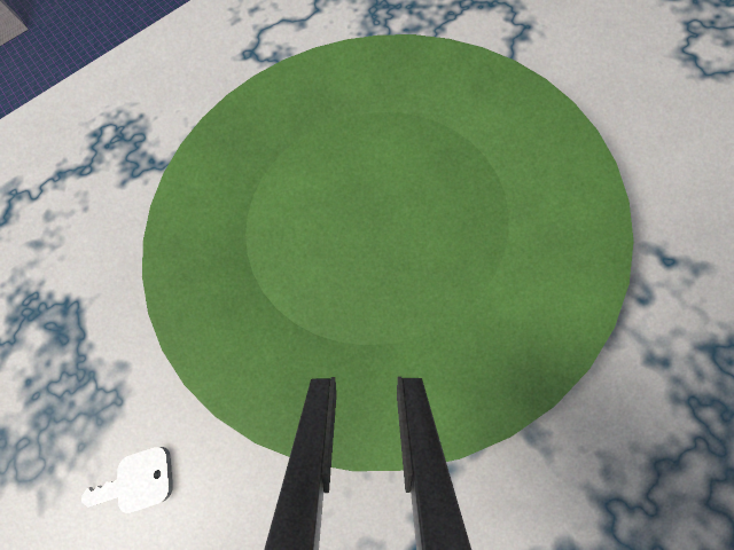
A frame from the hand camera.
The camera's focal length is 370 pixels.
range the key at 137,481 to the plate at 388,246 ... 0.169 meters
lens-to-plate at 388,246 distance ... 0.205 meters
the key at 137,481 distance from viewpoint ... 0.176 meters
the spot at 104,352 ↔ the spot at 571,78 distance ... 0.327 meters
camera-to-spot at 571,78 distance ... 0.238 meters
the spot at 287,60 compared to the spot at 20,45, nearer ... The spot at 287,60
depth of the spot at 12,449 ... 0.192 meters
